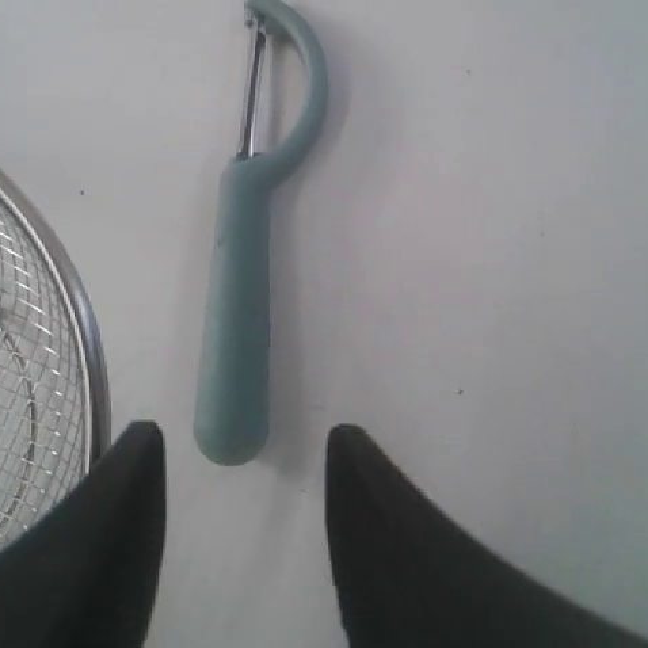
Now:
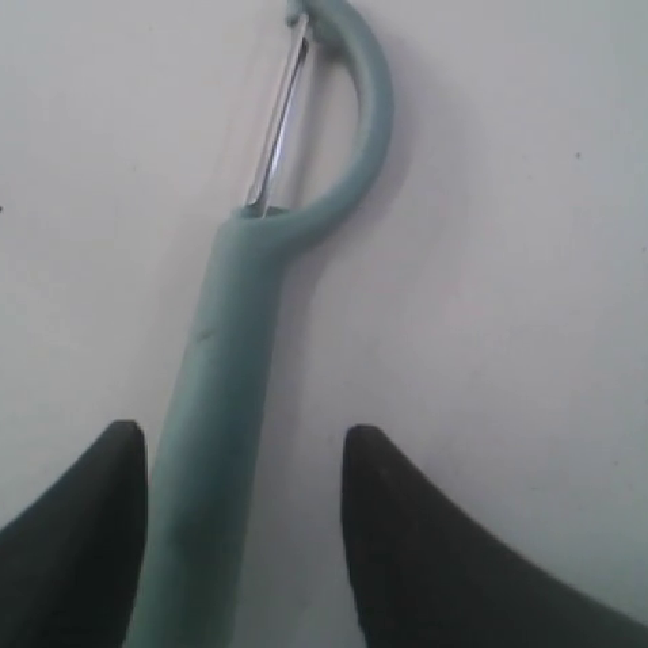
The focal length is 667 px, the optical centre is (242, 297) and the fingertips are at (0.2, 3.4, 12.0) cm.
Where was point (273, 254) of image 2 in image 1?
[259, 181]
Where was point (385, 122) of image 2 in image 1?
[322, 80]
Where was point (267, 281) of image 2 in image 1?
[258, 200]
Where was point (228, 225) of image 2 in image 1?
[227, 170]
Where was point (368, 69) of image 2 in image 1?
[305, 46]
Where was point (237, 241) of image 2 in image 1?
[234, 178]
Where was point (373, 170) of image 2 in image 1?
[319, 114]
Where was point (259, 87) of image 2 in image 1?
[235, 73]
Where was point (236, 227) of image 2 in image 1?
[232, 169]
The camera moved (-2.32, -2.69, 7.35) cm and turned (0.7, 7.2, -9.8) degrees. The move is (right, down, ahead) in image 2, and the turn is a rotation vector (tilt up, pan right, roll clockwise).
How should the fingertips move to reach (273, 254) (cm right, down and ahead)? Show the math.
In image 1: (259, 181)
Lens distortion: small
With the camera's turn undone = (259, 181) rotated by (-0.7, -7.2, 9.8) degrees = (194, 186)
Disparity in x = 194 - 273 = -79 px
Pixels from centre = 194 - 242 = -48 px
Depth = (focal length × move right - pixels from centre × move ahead) / disparity = (667 × (-2.32) - (-48) × 7.35) / (-79) = (-1547.44 - (-352.8)) / (-79) = -1194.64 / (-79) = 15.1 cm
Right of the camera = (x - centre x) × depth / focal length = (273 - 242) × 15.1 / 667 = 0.7 cm
Down from the camera = (y - centre y) × depth / focal length = (254 - 297) × 15.1 / 667 = -1.0 cm
Offset = (right, down, depth) - fingertips = (0.7, -1.0, 15.1) - (0.2, 3.4, 12.0) = (0.5, -4.4, 3.1) cm
Between the fingers? no
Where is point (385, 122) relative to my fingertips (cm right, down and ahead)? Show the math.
In image 1: (322, 80)
Lens distortion: small
With the camera's turn undone = (322, 80) rotated by (-0.7, -7.2, 9.8) degrees = (273, 101)
Disparity in x = 273 - 385 = -112 px
Pixels from centre = 273 - 242 = 31 px
Depth = (focal length × move right - pixels from centre × move ahead) / disparity = (667 × (-2.32) - 31 × 7.35) / (-112) = (-1547.44 - 227.85) / (-112) = -1775.29 / (-112) = 15.9 cm
Right of the camera = (x - centre x) × depth / focal length = (385 - 242) × 15.9 / 667 = 3.4 cm
Down from the camera = (y - centre y) × depth / focal length = (122 - 297) × 15.9 / 667 = -4.2 cm
Offset = (right, down, depth) - fingertips = (3.4, -4.2, 15.9) - (0.2, 3.4, 12.0) = (3.2, -7.6, 3.9) cm
Between the fingers? no
